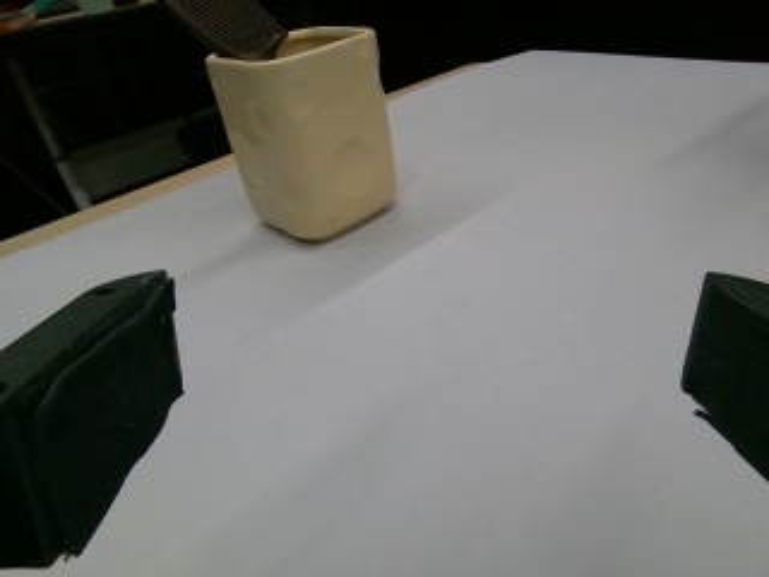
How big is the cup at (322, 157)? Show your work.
True size ≈ 12.3 cm
Endpoints: (286, 38), (344, 229)
Size in the image = √((344 − 286)² + (229 − 38)²) = 200 px
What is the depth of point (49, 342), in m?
0.066
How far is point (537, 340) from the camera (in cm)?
23.4
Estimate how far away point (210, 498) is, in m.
0.187
